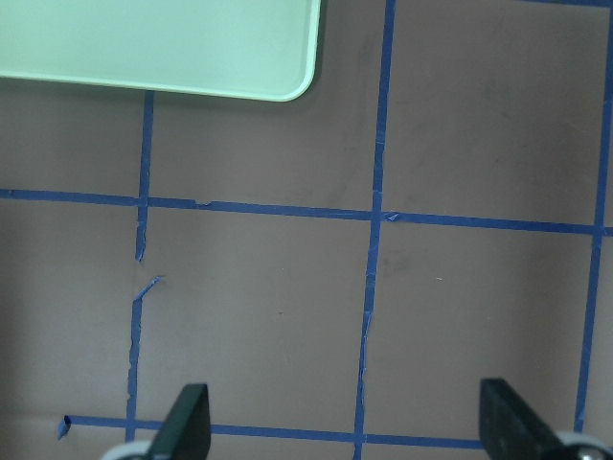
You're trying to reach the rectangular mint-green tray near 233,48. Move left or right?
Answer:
left
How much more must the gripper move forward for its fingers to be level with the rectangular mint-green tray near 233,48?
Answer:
0.319 metres
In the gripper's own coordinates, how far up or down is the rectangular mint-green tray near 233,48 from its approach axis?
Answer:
up 0.214 metres
